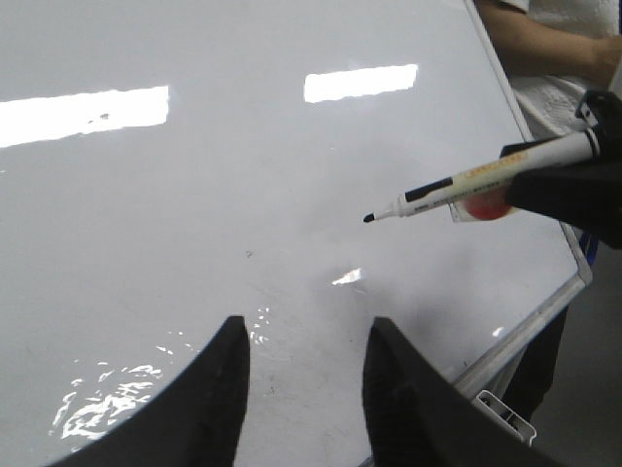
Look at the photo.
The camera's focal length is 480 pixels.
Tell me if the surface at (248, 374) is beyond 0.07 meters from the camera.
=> yes
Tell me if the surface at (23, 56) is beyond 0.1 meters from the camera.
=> yes
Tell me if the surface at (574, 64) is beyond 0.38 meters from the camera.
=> yes
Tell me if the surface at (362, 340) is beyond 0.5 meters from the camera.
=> no
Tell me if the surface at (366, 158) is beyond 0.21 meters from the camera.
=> yes
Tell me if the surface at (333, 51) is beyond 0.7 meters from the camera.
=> no
